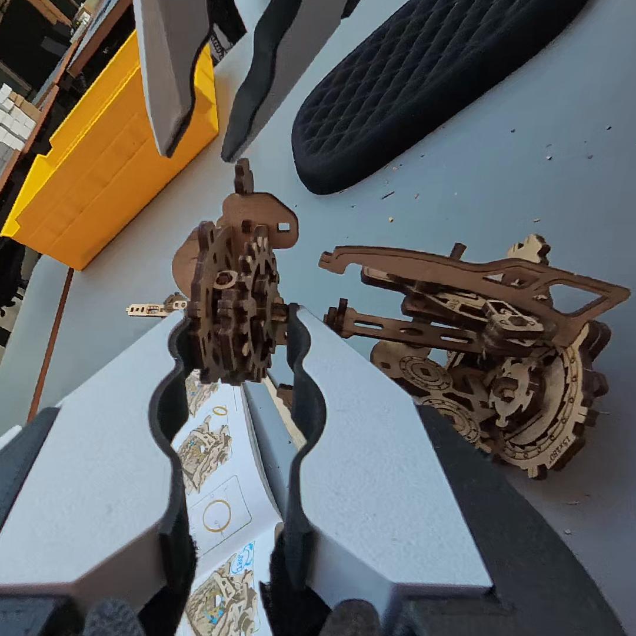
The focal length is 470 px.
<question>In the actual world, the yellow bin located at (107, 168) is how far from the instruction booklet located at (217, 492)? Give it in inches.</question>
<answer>Around 16.4 inches.</answer>
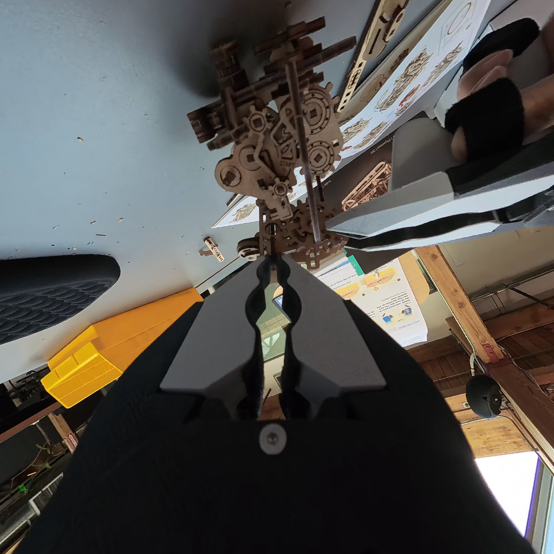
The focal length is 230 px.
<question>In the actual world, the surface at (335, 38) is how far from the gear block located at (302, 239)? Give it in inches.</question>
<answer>Around 4.4 inches.</answer>
